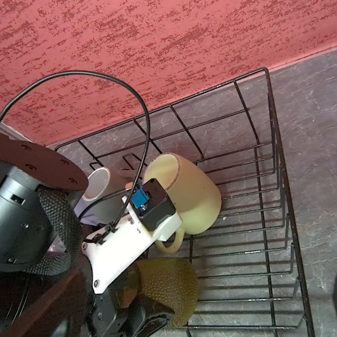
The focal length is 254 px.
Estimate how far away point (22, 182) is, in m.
0.15
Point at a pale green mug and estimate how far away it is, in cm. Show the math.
Position in the image: (194, 199)
Edge pixels: (174, 153), (190, 235)
Size in the image = √((190 - 174)² + (235 - 153)²) = 84 px
True size ≈ 11.3 cm
Depth = focal length × true size / size in the image = 254 × 11.3 / 84 = 34.2 cm
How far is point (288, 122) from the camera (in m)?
0.44
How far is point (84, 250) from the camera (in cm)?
23.4
